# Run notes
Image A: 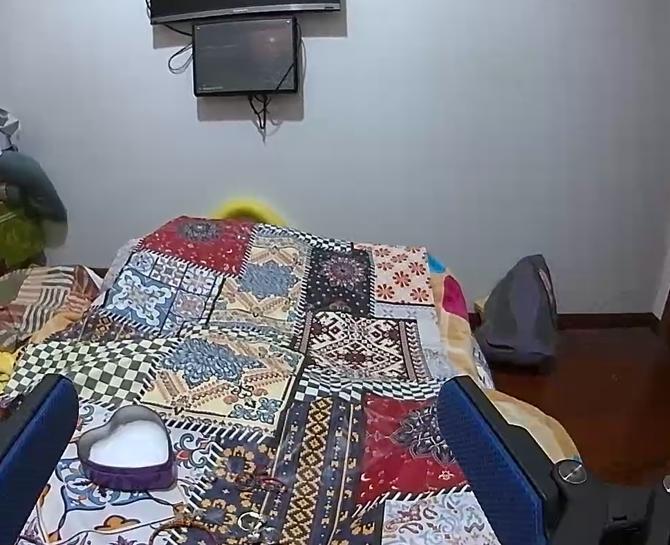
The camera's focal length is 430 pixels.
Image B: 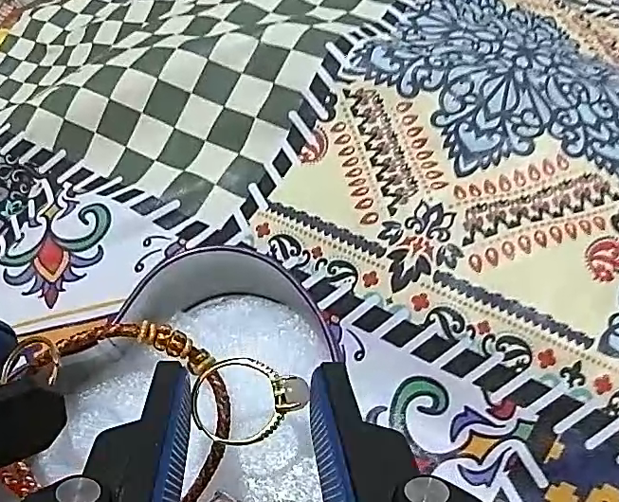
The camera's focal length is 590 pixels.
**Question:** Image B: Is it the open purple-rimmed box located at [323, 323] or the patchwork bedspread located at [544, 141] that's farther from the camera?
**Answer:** patchwork bedspread

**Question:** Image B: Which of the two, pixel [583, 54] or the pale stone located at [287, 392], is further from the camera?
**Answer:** pixel [583, 54]

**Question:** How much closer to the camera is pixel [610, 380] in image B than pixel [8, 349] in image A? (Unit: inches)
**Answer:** 25.1

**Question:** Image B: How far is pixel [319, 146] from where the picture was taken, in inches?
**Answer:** 8.0

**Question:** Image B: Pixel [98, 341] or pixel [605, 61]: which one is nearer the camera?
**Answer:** pixel [98, 341]

